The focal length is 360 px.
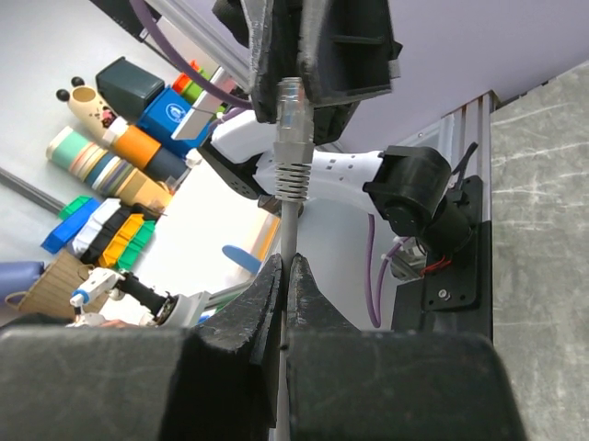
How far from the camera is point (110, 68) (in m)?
2.40

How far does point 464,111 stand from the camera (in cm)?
62.5

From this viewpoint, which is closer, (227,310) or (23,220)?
(227,310)

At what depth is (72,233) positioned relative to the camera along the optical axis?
78.16 inches

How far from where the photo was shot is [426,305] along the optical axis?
0.43m

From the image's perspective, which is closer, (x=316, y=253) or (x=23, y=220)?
(x=316, y=253)

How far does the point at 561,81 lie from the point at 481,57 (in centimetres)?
12.2

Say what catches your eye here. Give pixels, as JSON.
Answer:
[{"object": "clear plug", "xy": [290, 96]}]

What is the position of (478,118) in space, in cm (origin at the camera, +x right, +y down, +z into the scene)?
(28.6, -16.2, 58.2)

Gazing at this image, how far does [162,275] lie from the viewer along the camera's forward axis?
2162 millimetres

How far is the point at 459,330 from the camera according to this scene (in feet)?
1.26

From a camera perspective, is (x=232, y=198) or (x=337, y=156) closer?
(x=337, y=156)

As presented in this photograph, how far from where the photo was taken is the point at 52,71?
228.7 centimetres

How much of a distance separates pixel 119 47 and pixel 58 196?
1.17m

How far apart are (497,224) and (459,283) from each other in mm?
90

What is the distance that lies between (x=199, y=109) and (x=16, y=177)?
1770mm

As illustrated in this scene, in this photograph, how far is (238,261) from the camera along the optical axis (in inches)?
92.89

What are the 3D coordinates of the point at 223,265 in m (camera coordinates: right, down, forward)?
(-0.515, 0.306, 2.385)
